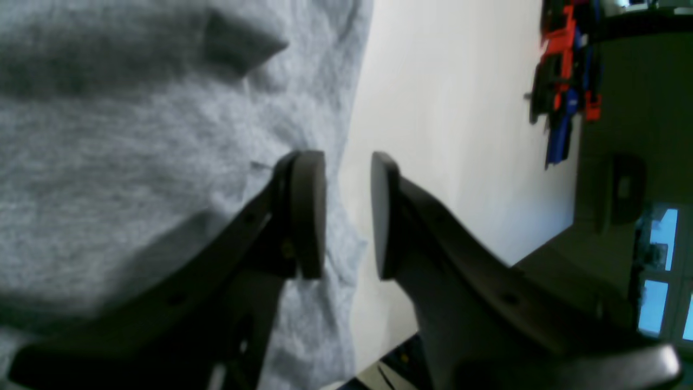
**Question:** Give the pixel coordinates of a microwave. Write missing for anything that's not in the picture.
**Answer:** missing

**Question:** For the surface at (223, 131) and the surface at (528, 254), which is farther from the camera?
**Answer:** The surface at (528, 254).

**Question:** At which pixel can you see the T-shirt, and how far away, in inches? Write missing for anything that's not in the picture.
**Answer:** (135, 135), 4.4 inches

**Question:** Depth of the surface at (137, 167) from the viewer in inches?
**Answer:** 4.5 inches.

